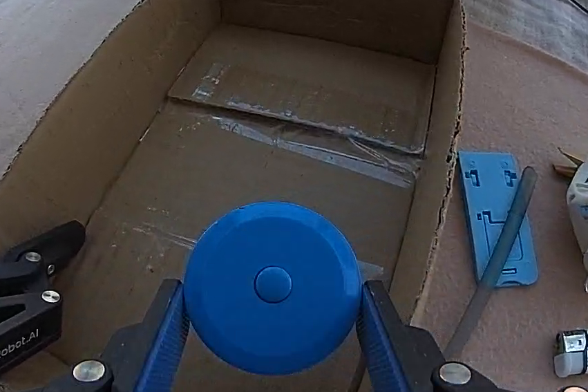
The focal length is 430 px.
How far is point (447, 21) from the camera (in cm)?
22.4
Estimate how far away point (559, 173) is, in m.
0.217
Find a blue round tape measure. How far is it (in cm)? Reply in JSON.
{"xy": [270, 278], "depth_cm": 11.0}
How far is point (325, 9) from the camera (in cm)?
25.9
